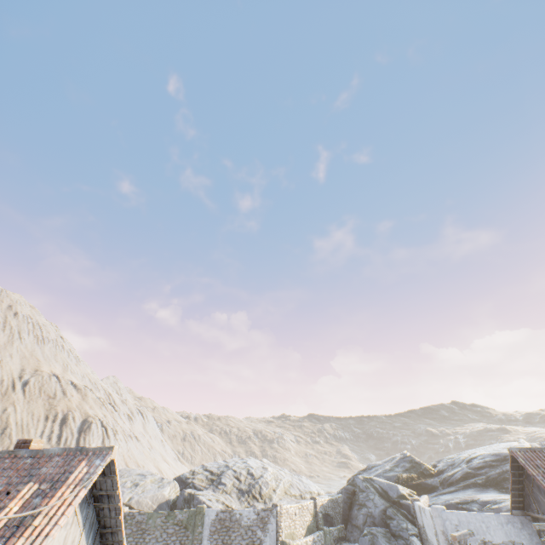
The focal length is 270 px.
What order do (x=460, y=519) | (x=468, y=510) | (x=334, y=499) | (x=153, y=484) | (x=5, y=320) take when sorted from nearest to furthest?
(x=460, y=519), (x=468, y=510), (x=153, y=484), (x=334, y=499), (x=5, y=320)

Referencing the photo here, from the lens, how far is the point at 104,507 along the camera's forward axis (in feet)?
27.0

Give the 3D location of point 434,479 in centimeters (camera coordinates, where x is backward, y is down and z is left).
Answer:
(-2917, 2211, -1737)

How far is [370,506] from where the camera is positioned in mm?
24438

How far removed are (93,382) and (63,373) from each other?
1092cm

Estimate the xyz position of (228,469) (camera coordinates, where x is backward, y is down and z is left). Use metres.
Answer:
(-31.81, 23.01, 5.12)

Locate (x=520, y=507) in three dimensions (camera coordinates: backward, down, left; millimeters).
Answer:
(-15664, 13535, -14269)

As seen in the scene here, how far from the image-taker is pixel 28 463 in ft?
25.0

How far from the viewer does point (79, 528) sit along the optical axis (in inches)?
300

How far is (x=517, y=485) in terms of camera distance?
50.6 feet

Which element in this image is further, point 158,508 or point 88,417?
point 88,417

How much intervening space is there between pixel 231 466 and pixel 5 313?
70.4 m

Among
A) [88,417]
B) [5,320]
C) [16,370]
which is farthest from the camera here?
[5,320]

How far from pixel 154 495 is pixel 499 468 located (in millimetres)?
33023

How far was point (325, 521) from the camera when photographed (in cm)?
2547

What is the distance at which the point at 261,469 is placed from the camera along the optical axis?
32.7 metres

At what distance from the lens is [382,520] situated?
23.5 m

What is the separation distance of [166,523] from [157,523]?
0.65 meters

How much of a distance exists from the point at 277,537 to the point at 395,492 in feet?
40.1

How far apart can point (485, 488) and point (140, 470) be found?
34547mm

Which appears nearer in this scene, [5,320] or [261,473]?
[261,473]

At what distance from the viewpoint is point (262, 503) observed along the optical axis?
87.4 ft

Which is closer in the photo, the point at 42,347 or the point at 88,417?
the point at 88,417
